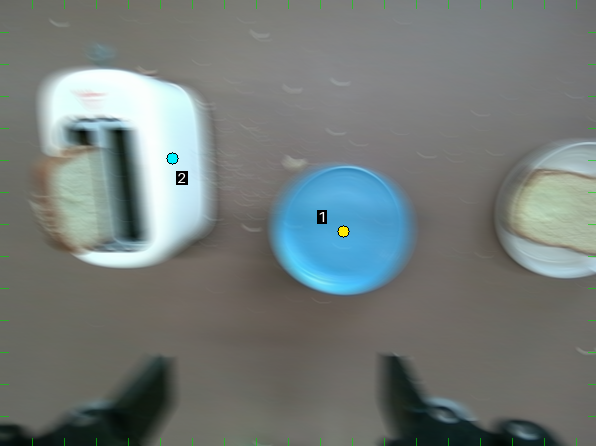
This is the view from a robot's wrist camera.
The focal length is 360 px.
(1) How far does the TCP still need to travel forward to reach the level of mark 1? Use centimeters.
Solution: 39.4 centimeters
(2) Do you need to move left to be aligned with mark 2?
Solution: Yes
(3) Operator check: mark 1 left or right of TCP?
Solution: Right
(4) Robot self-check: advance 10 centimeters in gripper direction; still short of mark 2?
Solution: Yes
